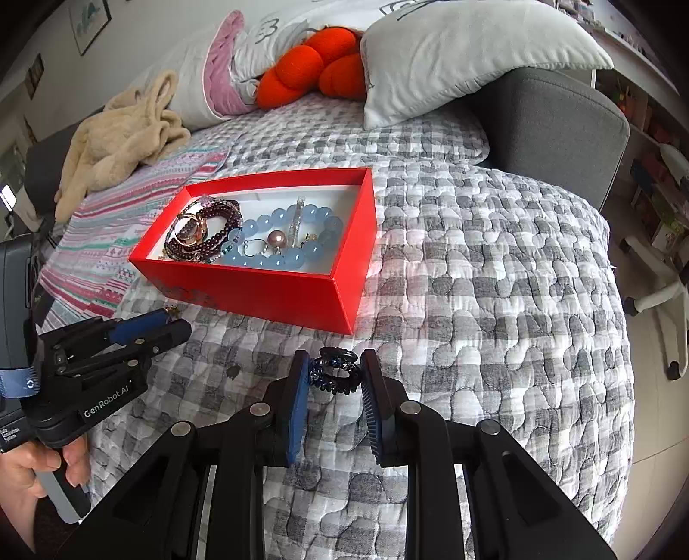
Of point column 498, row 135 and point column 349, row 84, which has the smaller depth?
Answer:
It's point column 498, row 135.
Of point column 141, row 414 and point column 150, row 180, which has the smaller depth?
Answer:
It's point column 141, row 414.
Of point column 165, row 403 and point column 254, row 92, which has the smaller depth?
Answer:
It's point column 165, row 403.
